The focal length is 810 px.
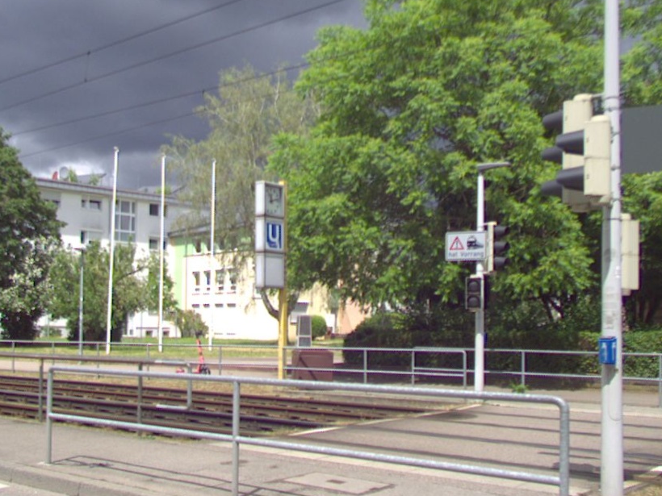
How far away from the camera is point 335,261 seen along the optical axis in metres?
19.2

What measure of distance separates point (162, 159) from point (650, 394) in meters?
31.4

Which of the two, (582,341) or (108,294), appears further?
(108,294)

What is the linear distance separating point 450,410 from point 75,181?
59443 mm

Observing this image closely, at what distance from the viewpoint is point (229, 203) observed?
42.9m

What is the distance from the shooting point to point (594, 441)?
32.5ft

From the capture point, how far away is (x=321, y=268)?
19487 mm

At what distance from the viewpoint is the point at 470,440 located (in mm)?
9691

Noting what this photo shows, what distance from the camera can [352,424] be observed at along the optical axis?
1106 cm

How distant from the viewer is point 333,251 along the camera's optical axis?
1850cm

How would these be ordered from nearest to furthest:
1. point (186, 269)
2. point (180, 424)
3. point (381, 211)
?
point (180, 424) < point (381, 211) < point (186, 269)

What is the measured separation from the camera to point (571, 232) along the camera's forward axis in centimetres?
1742

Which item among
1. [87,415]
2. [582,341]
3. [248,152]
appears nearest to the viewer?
[87,415]

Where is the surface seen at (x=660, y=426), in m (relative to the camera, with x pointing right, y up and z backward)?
(4.57, -2.44, -11.71)

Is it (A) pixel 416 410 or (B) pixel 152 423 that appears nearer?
(B) pixel 152 423

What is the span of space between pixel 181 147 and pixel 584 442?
35695 mm

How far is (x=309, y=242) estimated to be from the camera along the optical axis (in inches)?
736

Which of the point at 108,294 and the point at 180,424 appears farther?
the point at 108,294

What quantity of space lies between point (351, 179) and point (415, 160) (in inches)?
58.6

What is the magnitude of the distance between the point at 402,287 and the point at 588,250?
3.88 meters

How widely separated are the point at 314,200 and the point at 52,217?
82.2 ft

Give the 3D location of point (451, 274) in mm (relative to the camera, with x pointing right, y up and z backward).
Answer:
(2562, -571, -17780)

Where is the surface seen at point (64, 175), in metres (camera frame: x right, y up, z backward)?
(-22.03, 5.88, -65.29)
